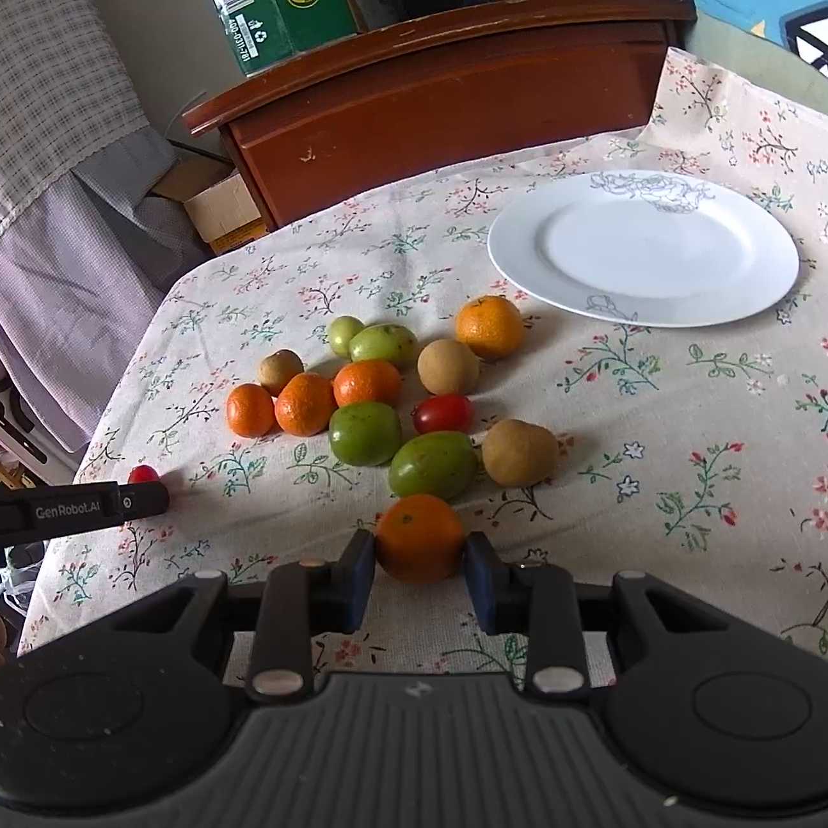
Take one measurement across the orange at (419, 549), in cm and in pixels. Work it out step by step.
Actual span ≈ 2.8 cm
Edge pixels: (418, 494), (421, 583)
Span in the image = sqrt((421 - 418)^2 + (583 - 494)^2) = 89 px
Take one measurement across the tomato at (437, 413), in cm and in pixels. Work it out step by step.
Actual span ≈ 2.7 cm
Edge pixels: (411, 414), (473, 412)
Span in the image = sqrt((473 - 411)^2 + (414 - 412)^2) = 62 px
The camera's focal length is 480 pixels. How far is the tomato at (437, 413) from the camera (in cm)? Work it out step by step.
Depth = focal length * actual span / span in the image = 480 * 2.7 / 62 = 20.9 cm
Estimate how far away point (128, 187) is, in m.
0.476
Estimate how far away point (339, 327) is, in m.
0.268
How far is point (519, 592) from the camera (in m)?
0.095
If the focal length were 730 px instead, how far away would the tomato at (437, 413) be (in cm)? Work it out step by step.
Depth = focal length * actual span / span in the image = 730 * 2.7 / 62 = 31.8 cm
